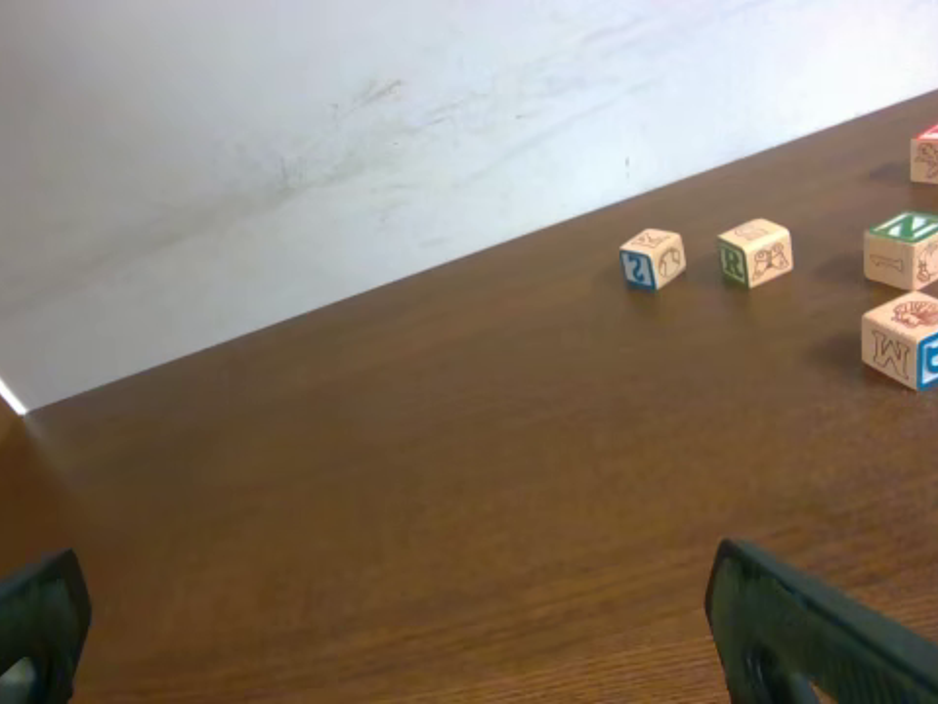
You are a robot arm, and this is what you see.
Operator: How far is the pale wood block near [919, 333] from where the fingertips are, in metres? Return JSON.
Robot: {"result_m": 0.299}
